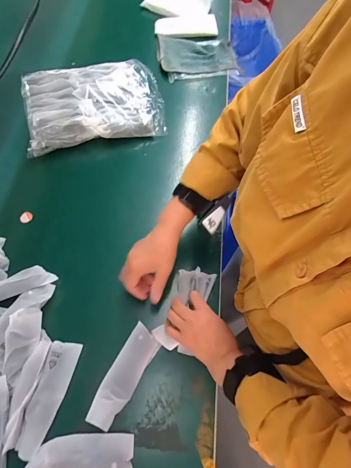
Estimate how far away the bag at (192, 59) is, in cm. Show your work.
Endpoints: (157, 61), (233, 50)
Real size ≈ 22.0 cm
Size in the image = √((233 − 157)² + (61 − 50)²) = 77 px
Focal length ≈ 280 px
Depth = focal length × real size / size in the image = 280 × 22.0 / 77 = 80.0 cm
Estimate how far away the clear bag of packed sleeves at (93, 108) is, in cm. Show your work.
Endpoints: (26, 118), (161, 95)
Real size ≈ 32.8 cm
Size in the image = √((161 − 26)² + (118 − 95)²) = 137 px
Depth = focal length × real size / size in the image = 280 × 32.8 / 137 = 67.0 cm
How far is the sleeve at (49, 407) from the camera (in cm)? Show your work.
Endpoints: (68, 342), (23, 460)
Real size ≈ 19.8 cm
Size in the image = √((68 − 23)² + (460 − 342)²) = 126 px
Depth = focal length × real size / size in the image = 280 × 19.8 / 126 = 44.0 cm
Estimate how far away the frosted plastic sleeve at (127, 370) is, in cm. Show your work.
Endpoints: (149, 331), (95, 426)
Real size ≈ 17.6 cm
Size in the image = √((149 − 95)² + (426 − 331)²) = 109 px
Depth = focal length × real size / size in the image = 280 × 17.6 / 109 = 45.2 cm
